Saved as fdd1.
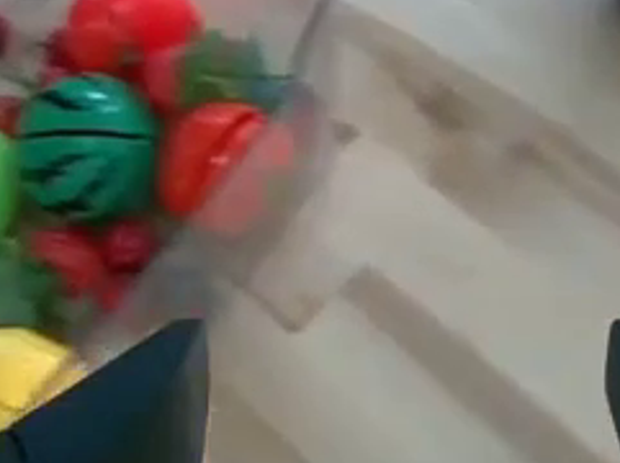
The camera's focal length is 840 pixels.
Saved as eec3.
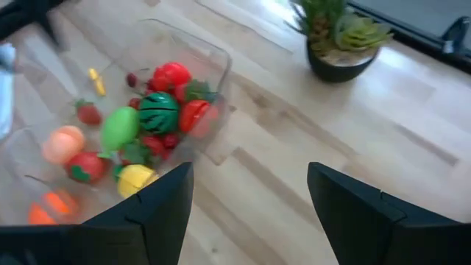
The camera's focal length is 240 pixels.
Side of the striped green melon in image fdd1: left.
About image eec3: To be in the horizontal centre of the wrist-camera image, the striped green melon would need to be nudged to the right.
